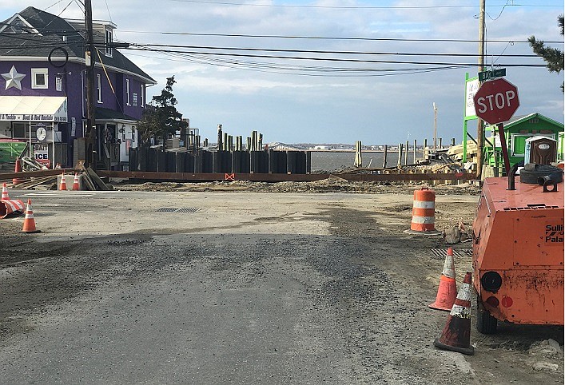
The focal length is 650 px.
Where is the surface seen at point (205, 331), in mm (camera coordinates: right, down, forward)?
(-747, 1349, 6363)

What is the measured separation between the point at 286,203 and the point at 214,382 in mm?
14800

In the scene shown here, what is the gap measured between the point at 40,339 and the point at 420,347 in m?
3.53

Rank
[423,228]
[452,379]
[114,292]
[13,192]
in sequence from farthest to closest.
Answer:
1. [13,192]
2. [423,228]
3. [114,292]
4. [452,379]

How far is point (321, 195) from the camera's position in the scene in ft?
76.2

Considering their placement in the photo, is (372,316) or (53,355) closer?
(53,355)

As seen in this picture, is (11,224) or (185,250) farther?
(11,224)

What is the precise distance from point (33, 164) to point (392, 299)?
29274mm

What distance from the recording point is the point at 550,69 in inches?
569

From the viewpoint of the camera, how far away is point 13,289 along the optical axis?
27.0ft

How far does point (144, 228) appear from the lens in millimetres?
13766

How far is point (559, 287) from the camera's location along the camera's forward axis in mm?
5828

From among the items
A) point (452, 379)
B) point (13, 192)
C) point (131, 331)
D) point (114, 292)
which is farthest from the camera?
point (13, 192)

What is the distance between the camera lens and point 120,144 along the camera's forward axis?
4175 centimetres

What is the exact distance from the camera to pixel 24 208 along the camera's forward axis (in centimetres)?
1706

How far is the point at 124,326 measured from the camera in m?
6.52

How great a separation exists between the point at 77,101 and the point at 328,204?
24.5 metres

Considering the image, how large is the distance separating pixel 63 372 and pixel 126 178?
89.2ft

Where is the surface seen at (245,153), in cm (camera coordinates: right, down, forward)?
(-186, -196, 3312)

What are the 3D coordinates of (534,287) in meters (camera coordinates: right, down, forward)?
(2.26, 0.86, 5.86)

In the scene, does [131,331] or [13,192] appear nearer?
[131,331]

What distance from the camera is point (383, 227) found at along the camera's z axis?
14.4 metres

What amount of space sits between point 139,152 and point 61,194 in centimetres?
1163
